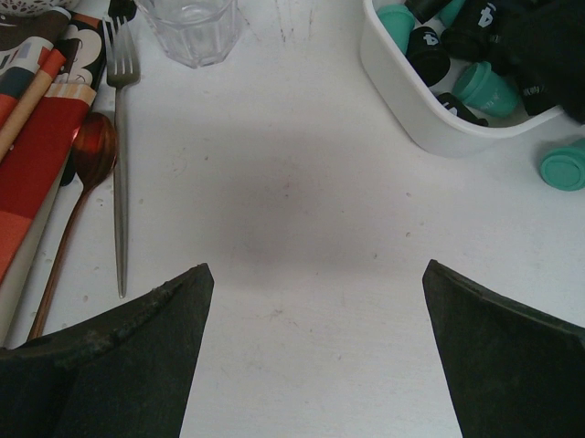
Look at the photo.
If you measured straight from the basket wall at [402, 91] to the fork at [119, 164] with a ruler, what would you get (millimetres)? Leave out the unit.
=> 218
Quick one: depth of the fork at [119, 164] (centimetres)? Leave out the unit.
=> 27.1
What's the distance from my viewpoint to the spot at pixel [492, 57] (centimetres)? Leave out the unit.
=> 28.2
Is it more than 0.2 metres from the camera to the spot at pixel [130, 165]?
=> Yep
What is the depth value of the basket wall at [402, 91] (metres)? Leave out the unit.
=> 0.258
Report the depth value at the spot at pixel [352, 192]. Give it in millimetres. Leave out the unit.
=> 279
